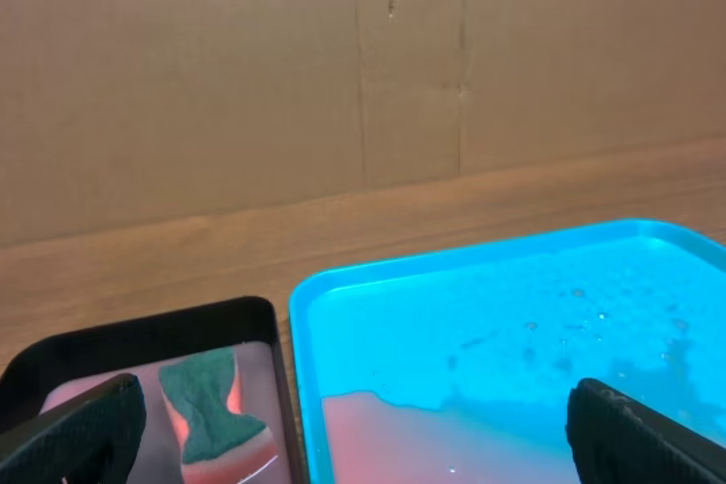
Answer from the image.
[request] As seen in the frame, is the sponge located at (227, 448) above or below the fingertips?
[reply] below
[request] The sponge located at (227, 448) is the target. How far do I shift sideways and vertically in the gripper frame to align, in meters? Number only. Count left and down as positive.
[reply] (0.07, 0.14)
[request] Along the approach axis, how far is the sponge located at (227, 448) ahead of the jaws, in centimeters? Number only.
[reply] 10
